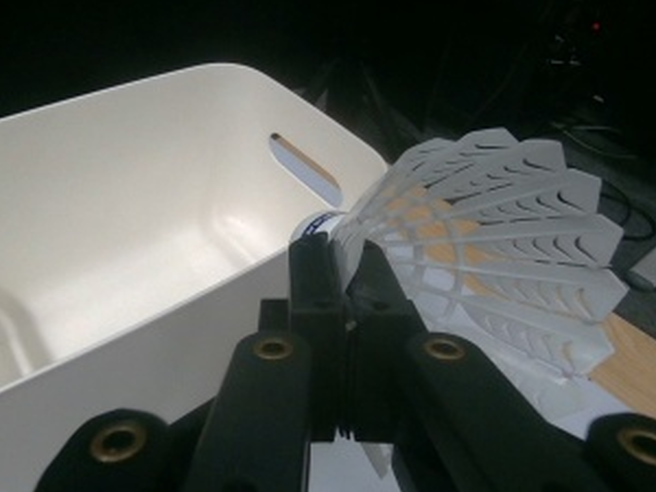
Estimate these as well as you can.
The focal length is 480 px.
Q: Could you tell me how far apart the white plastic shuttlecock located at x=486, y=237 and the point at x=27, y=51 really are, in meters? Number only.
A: 1.143
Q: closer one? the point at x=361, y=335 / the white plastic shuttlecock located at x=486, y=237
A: point at x=361, y=335
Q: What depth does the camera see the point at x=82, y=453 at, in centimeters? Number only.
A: 5.4
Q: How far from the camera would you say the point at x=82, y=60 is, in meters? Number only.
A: 1.054
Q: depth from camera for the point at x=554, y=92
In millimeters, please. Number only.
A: 1654
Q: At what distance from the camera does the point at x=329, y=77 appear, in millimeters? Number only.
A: 1496
